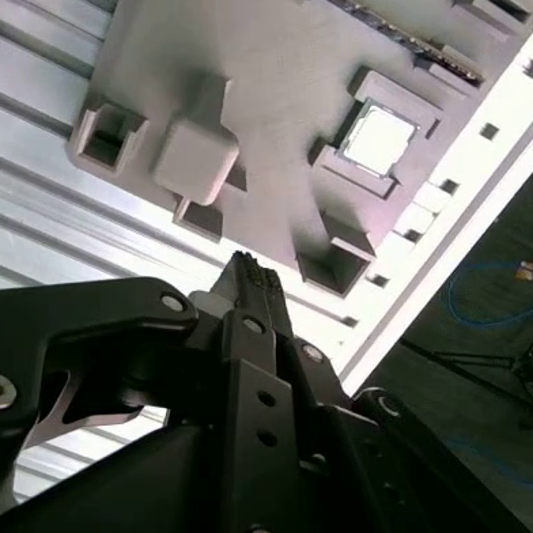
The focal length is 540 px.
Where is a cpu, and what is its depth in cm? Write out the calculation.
Pixel: (375, 140)
Edges: (353, 125), (402, 154)
Size in the image = √((402 - 353)² + (154 - 125)²) = 57 px
Actual size ≈ 3.6 cm
Distance = focal length · actual size / size in the image = 540 · 3.6 / 57 = 34.1 cm
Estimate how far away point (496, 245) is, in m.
1.288
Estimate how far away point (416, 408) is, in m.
1.562
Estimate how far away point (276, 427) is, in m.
0.088
